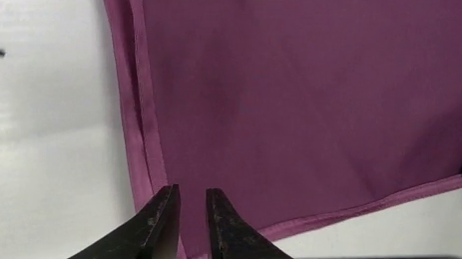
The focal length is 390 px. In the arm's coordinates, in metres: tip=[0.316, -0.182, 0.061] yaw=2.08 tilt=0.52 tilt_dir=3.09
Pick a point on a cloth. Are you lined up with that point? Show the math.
Cloth: at (319, 59)
Where the gripper would land: (165, 143)
Gap right in the picture ≈ 0.081 m
Gap up in the picture ≈ 0.036 m
Picture right, in the arm's axes = (cos(yaw), sin(yaw)) = (cos(2.08), sin(2.08)) = (-0.487, 0.873)
Picture up, in the arm's axes = (-sin(yaw), cos(yaw)) = (-0.873, -0.487)
Move = gap right × picture right + gap up × picture up = 0.081 × (-0.487, 0.873) + 0.036 × (-0.873, -0.487) = (-0.071, 0.053) m
New position = tip + move = (0.316, -0.182) + (-0.071, 0.053) = (0.245, -0.129) m
Length of the move = √((-0.071)² + 0.053²) = 0.089 m
Lined up (within 0.02 m)? 0.089 ≥ 0.02, so no
